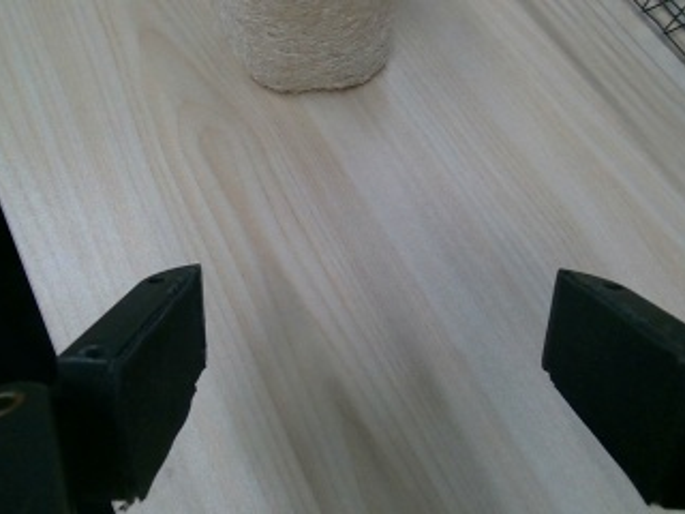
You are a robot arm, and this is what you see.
depth of the spot at (576,380) = 8.6 centimeters.
camera depth of the spot at (431,202) = 15.8 centimeters.
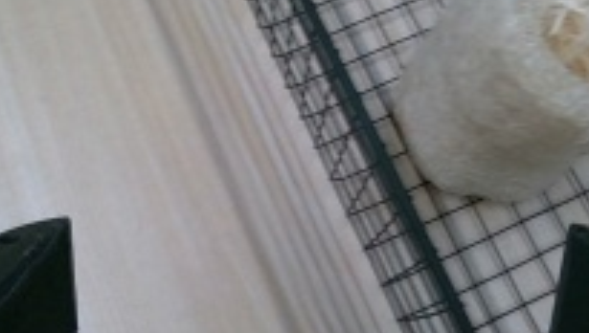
depth of the spot at (208,262) = 21.6 centimeters.
camera depth of the spot at (56,64) = 23.5 centimeters.
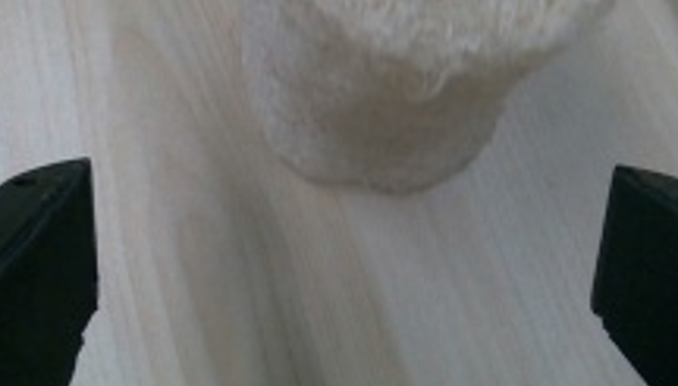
depth of the spot at (560,375) = 16.2 centimeters.
camera depth of the spot at (657,262) = 8.8 centimeters.
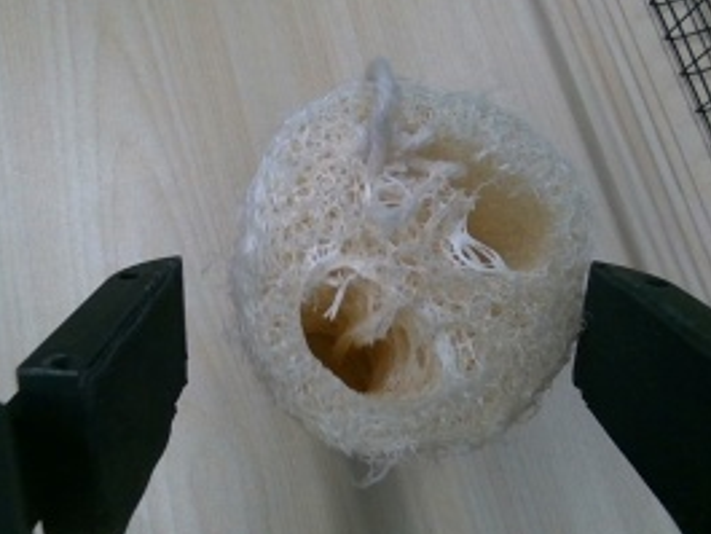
depth of the spot at (87,14) = 18.3 centimeters.
camera depth of the spot at (60,395) = 6.4 centimeters.
